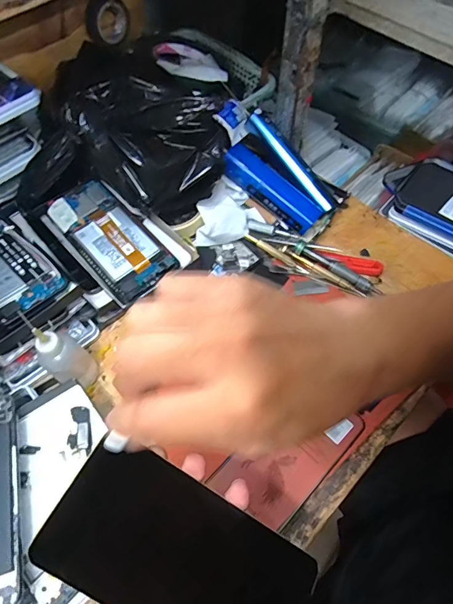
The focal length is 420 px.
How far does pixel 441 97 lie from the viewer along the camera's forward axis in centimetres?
75.1

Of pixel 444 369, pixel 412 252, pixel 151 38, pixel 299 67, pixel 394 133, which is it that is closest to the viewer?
pixel 444 369

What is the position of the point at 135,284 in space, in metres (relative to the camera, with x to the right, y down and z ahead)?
(-0.091, -0.018, 0.420)

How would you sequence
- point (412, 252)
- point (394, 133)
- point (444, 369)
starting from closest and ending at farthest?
point (444, 369) → point (412, 252) → point (394, 133)

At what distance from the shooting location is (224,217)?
0.470 metres

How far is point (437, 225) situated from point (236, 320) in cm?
40.7

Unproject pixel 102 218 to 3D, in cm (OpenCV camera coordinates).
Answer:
(-13.5, -9.1, 45.4)

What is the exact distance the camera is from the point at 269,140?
506 mm

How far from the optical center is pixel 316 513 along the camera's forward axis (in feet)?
1.177

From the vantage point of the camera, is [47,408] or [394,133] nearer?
[47,408]

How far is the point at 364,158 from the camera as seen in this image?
0.702m

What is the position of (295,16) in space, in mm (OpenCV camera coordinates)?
(66, -275, 402)

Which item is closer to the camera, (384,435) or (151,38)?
(384,435)

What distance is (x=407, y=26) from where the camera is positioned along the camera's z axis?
0.367 meters

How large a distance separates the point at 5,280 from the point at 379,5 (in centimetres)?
42.6

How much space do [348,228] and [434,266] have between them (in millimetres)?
107

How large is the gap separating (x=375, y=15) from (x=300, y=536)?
1.523 ft

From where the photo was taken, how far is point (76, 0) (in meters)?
0.481

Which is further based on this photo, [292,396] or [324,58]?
[324,58]

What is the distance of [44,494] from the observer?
33.3 centimetres

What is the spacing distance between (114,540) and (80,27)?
569 millimetres

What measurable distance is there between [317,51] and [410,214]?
215 mm

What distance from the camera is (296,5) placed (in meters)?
0.393
